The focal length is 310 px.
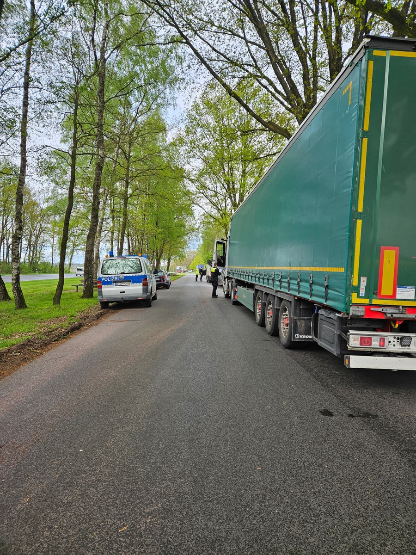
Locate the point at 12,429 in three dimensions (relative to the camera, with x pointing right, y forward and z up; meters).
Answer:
(-1.94, 3.06, -1.51)

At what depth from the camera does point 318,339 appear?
475cm

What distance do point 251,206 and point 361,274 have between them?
24.3 ft

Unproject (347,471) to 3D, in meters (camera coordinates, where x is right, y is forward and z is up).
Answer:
(1.11, 2.46, -1.54)

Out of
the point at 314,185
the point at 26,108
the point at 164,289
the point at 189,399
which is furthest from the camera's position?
the point at 164,289

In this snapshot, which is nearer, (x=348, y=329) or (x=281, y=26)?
(x=348, y=329)

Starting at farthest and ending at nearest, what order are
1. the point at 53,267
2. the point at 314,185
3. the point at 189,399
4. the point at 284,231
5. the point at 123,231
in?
1. the point at 53,267
2. the point at 123,231
3. the point at 284,231
4. the point at 314,185
5. the point at 189,399

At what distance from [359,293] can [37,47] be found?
10990 millimetres

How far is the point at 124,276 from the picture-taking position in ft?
38.6

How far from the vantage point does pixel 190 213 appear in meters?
33.1

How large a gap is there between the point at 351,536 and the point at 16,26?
40.4 ft

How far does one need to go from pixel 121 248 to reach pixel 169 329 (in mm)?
14115

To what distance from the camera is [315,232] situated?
4840 mm

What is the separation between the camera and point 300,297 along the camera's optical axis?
18.2ft

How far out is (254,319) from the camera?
10.3 meters

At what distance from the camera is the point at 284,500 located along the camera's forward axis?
2.12 meters

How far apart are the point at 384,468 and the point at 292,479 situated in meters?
0.79

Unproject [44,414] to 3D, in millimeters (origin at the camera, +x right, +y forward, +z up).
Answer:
(-1801, 3400, -1506)

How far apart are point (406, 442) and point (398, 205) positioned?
100 inches

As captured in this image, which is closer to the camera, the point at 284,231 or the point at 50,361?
the point at 50,361

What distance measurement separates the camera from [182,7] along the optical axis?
38.0 feet

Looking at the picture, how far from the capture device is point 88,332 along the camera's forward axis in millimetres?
7949

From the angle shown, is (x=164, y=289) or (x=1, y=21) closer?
(x=1, y=21)
